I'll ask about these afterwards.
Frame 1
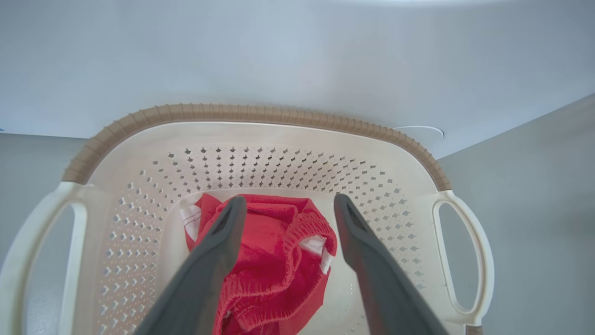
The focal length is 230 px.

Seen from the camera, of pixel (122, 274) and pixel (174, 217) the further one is pixel (174, 217).
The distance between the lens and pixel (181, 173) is 20.8 cm.
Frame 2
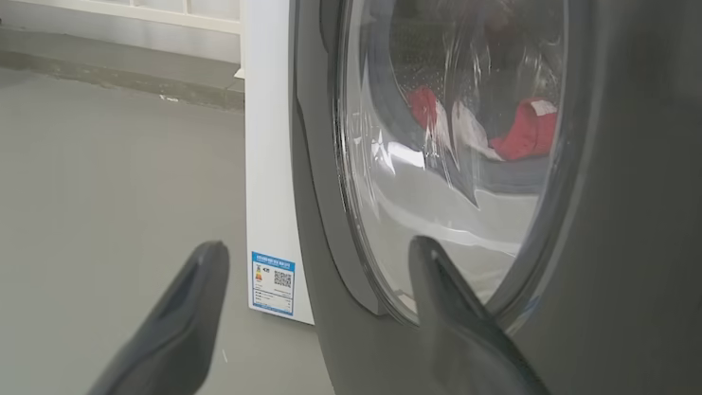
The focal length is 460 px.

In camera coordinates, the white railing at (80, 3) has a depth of 118.9 cm.
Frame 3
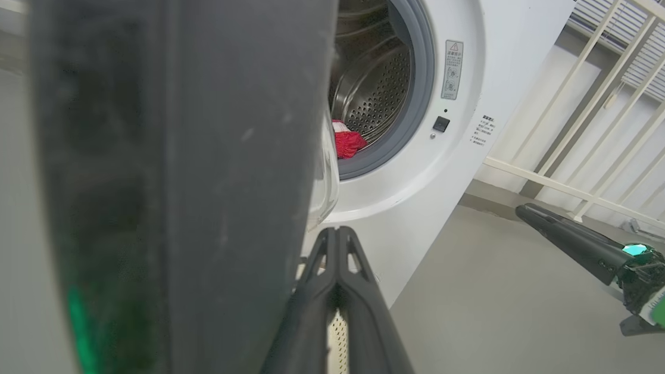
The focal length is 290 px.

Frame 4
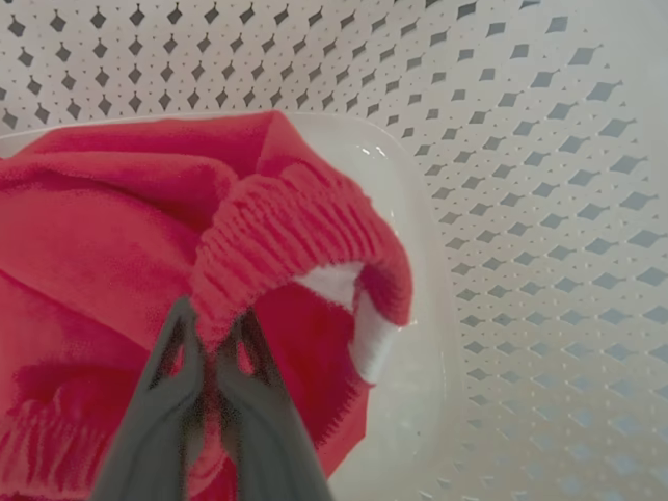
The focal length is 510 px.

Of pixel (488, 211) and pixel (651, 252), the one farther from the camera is pixel (488, 211).
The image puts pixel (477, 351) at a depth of 23.2 cm.
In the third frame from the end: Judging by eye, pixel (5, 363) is 50.5 cm from the camera.
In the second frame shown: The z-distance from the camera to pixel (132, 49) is 125.4 cm.
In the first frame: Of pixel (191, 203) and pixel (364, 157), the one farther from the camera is pixel (191, 203).
